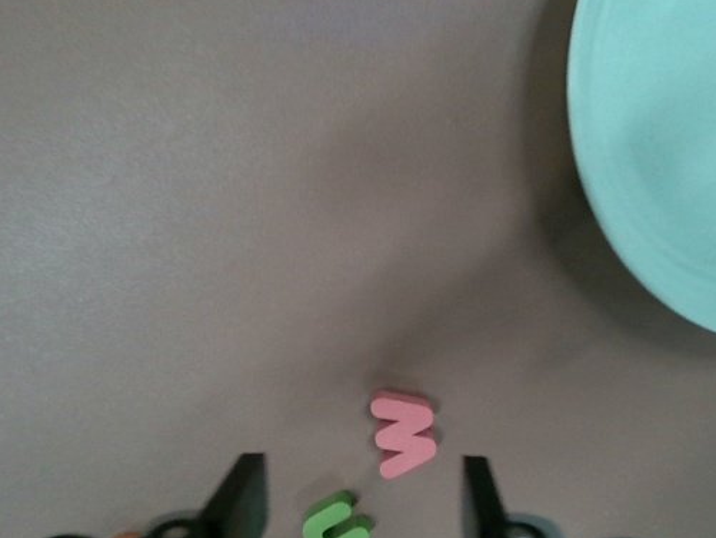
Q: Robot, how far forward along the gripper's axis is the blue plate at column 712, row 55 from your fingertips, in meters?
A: 0.053 meters.
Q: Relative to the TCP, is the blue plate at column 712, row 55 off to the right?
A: yep
